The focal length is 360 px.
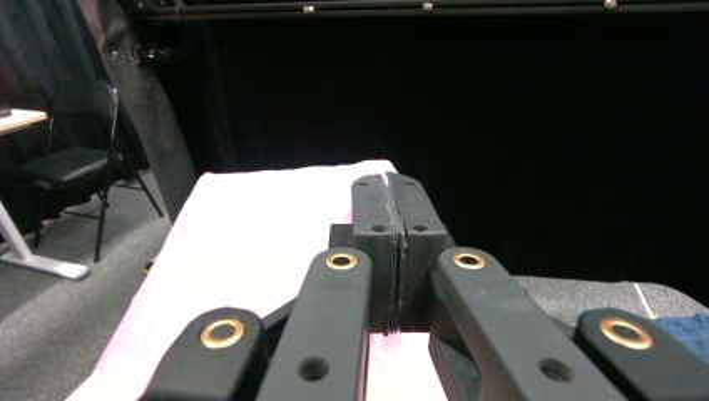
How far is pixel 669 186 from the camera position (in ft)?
3.485

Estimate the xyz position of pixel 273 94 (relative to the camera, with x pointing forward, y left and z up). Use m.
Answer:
(1.223, 0.274, 0.360)

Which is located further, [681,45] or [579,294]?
[579,294]

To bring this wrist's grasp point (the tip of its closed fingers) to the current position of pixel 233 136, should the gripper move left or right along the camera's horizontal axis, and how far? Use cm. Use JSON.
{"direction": "left", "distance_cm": 46.8}

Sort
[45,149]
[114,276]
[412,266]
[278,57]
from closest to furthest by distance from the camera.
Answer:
[412,266], [278,57], [114,276], [45,149]

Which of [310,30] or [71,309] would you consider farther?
[71,309]

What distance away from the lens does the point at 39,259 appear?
1721 millimetres

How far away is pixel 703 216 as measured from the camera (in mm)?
1084

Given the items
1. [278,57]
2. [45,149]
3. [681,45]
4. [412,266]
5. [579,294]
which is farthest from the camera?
[45,149]

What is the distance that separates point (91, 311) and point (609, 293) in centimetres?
208.1

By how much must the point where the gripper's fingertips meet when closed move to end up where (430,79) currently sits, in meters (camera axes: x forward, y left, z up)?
(0.932, -0.209, 0.359)

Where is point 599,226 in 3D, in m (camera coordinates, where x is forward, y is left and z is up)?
(1.177, -0.799, -0.083)

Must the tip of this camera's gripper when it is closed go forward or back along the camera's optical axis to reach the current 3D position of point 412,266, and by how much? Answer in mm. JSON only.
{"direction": "back", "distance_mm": 29}

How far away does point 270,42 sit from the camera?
112.8cm

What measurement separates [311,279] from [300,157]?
1274 millimetres

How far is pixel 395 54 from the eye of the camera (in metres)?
1.034

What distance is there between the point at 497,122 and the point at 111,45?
4.280 feet

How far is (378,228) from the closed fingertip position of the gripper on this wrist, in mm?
28

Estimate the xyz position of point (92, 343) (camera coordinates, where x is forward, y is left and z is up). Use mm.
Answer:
(1334, 972, -529)

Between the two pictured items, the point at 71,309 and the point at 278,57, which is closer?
the point at 278,57

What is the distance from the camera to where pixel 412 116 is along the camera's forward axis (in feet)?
3.669

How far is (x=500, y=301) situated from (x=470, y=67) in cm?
105.6

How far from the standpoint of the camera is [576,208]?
1.159m

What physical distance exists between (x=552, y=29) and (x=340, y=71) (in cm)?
57.9

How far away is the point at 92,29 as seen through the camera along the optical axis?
121.5cm

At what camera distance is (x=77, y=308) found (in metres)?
1.489

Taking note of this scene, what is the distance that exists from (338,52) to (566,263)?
1.054m
